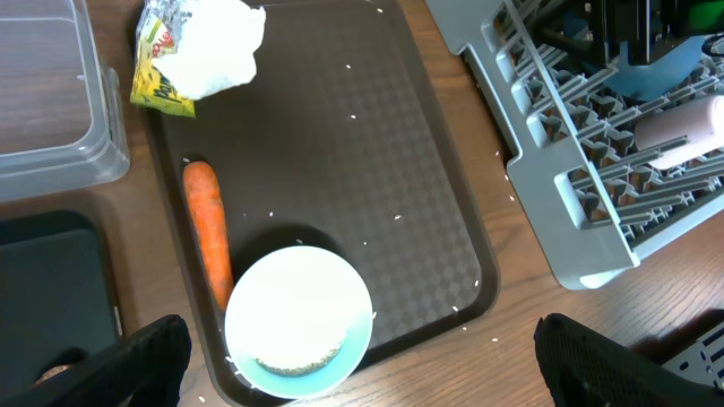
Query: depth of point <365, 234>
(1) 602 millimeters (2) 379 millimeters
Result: (2) 379 millimeters
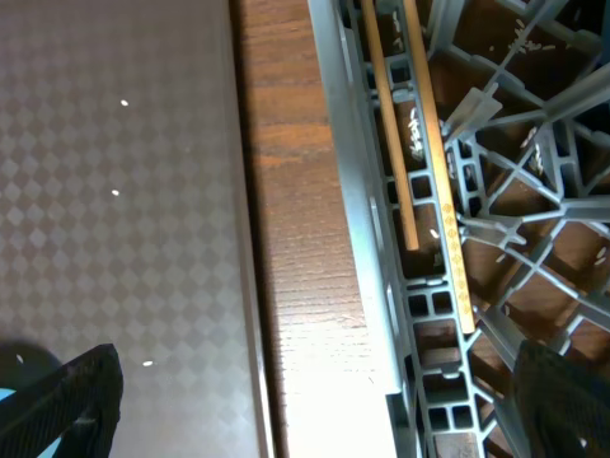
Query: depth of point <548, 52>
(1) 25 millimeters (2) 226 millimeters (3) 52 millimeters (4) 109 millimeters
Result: (2) 226 millimeters
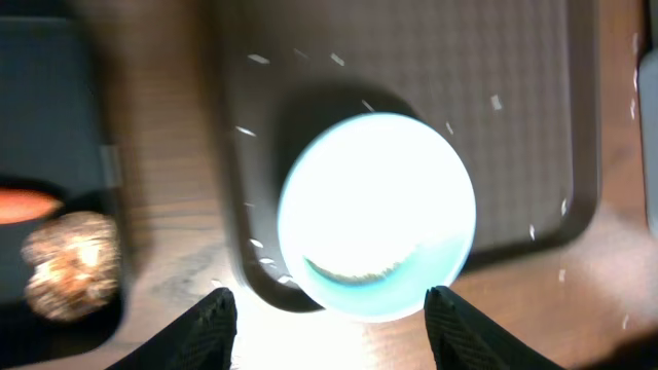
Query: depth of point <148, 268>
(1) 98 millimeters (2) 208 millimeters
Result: (2) 208 millimeters
